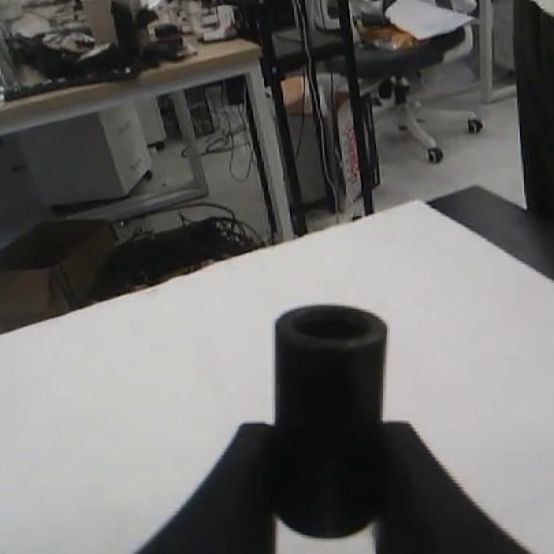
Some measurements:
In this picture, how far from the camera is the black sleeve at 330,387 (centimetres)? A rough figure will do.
around 10 cm

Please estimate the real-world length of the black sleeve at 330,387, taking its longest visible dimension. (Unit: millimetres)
around 38 mm

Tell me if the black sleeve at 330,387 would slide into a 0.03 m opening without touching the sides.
yep

